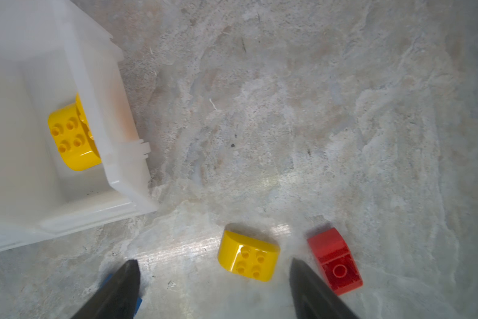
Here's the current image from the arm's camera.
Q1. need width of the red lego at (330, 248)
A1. Approx. 3.2 cm

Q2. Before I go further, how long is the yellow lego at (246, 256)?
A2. Approx. 6.0 cm

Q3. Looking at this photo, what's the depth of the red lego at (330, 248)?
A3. Approx. 20.5 cm

